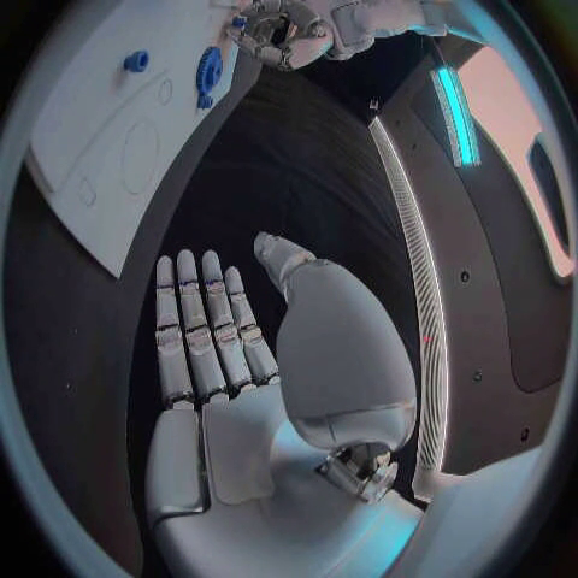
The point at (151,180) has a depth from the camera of fourteen centimetres.
